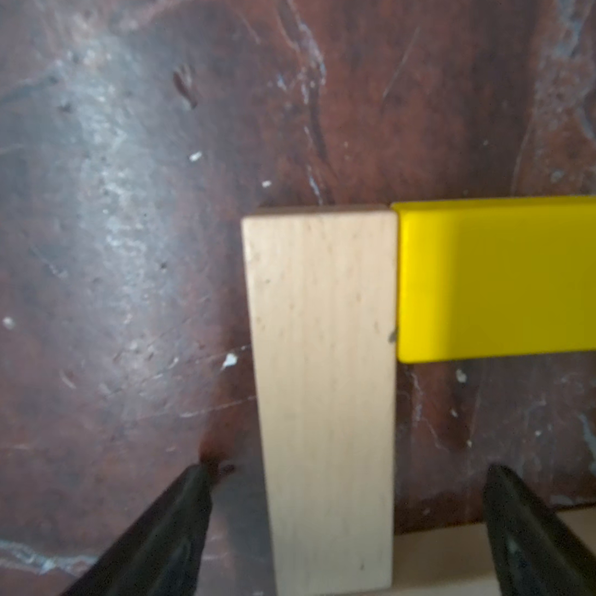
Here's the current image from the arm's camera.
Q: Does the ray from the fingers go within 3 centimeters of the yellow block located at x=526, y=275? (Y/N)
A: N.
